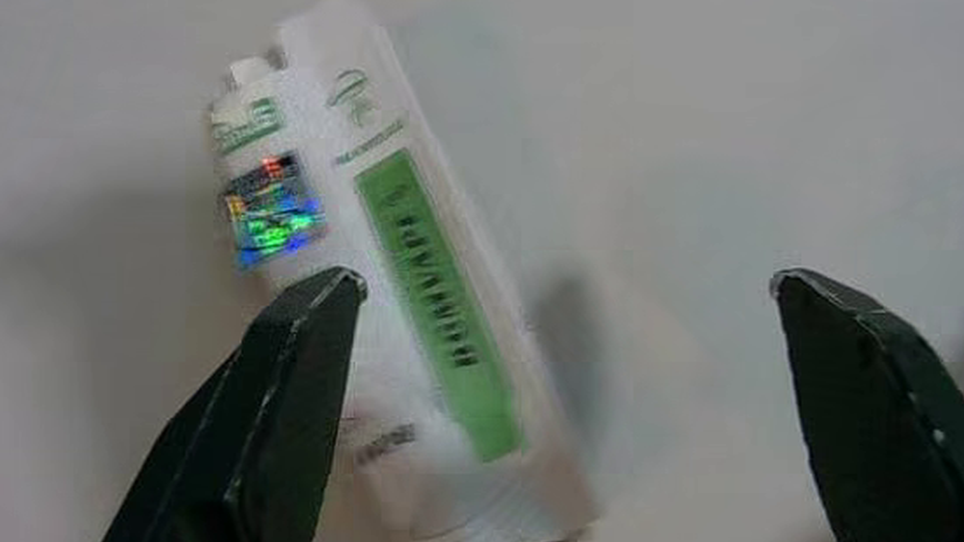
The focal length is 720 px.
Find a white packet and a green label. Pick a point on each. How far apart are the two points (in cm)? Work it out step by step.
White packet: pixel (340, 179), depth ≈ 16.3 cm
Green label: pixel (448, 319), depth ≈ 15.2 cm
Gap across the image ≈ 4.0 cm
Depth gap = 16.3 − 15.2 = 1.1 cm
Straight-line distance = √(gap across the image² + depth gap²) = √(4.0² + 1.1²) = 4.1 cm
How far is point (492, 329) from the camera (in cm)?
15.0
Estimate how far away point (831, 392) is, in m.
0.090
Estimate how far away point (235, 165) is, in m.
0.167
